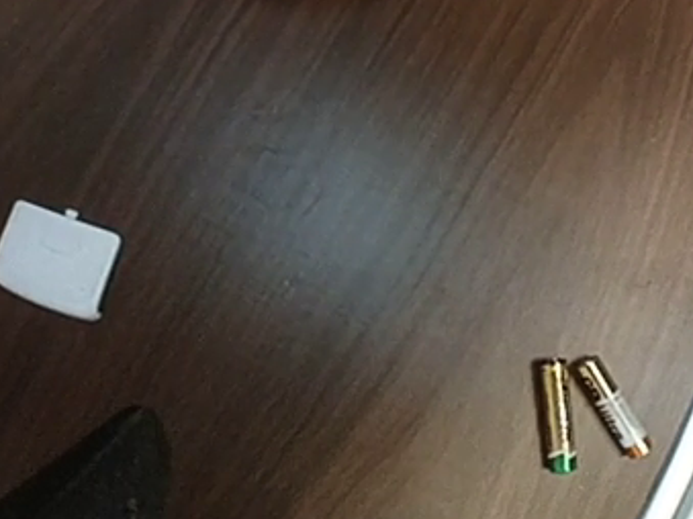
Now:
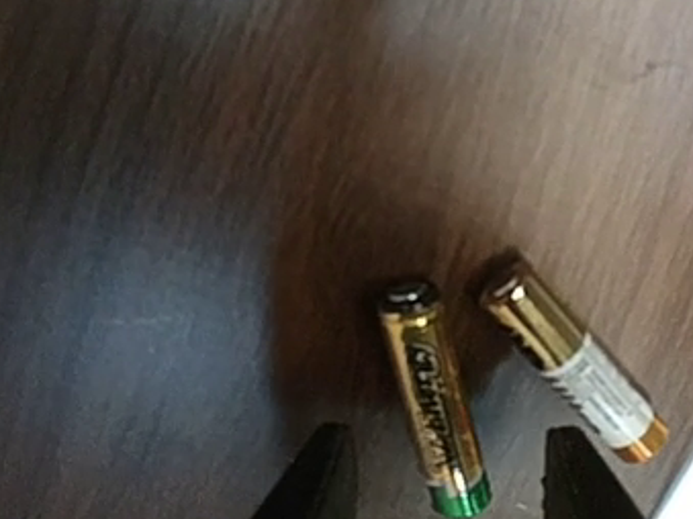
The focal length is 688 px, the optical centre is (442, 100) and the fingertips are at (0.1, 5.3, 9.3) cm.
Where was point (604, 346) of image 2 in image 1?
[624, 396]
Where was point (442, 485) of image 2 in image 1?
[561, 453]
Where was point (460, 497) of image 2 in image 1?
[564, 460]
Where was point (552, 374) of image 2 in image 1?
[601, 403]
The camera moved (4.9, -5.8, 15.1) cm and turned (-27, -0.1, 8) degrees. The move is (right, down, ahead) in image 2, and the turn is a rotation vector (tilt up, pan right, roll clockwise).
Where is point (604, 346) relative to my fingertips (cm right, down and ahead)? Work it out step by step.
Same point in image 1: (624, 396)
Lens distortion: too large to triangulate
Depth by eye ≈ 10.8 cm
Right of the camera ≈ 2.7 cm
Down from the camera ≈ 4.1 cm
Offset = (right, down, depth) - fingertips = (2.7, 4.1, 10.8) - (0.1, 5.3, 9.3) = (2.6, -1.2, 1.5) cm
Between the fingers? no
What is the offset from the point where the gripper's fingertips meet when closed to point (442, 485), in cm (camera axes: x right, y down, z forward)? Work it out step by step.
Same point in image 1: (561, 453)
Lens distortion: large, but it has little effect on this depth
With the camera's turn undone = (561, 453) rotated by (27, 0.1, -8) degrees = (571, 86)
Parallax in y = 86 - 485 = -399 px
Pixels from centre = 86 - 100 = -14 px
Depth = (focal length × move down - pixels from centre × move ahead) / parallax = (688 × (-5.8) - (-14) × 15.1) / (-399) = (-3990.4 - (-211.4)) / (-399) = -3779 / (-399) = 9.5 cm
Right of the camera ≈ 0.0 cm
Down from the camera ≈ 5.9 cm
Offset = (right, down, depth) - fingertips = (0.0, 5.9, 9.5) - (0.1, 5.3, 9.3) = (-0.1, 0.6, 0.2) cm
Between the fingers? yes
